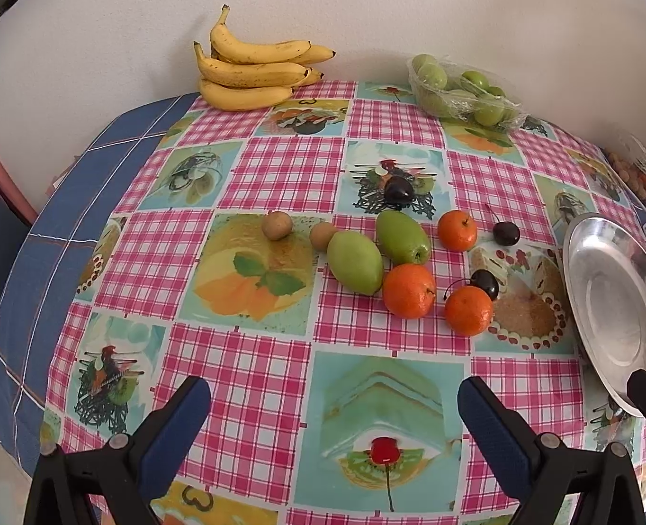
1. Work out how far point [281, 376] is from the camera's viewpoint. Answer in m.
0.198 metres.
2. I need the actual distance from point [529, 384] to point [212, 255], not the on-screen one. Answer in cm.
30.2 centimetres.
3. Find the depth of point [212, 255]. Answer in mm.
261 millimetres.
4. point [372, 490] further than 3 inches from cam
Yes.
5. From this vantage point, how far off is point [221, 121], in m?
0.398 metres.
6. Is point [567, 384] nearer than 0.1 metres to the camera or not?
No.
